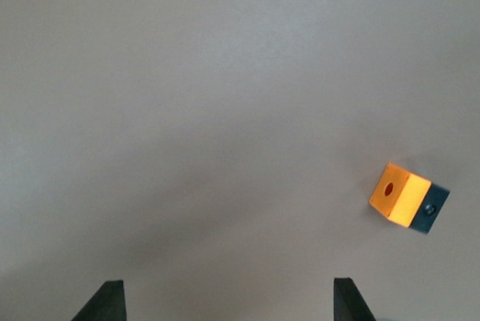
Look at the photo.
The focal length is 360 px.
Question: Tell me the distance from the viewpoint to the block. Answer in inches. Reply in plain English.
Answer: The block sits 19.0 inches from the camera.

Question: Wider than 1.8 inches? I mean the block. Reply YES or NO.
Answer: YES

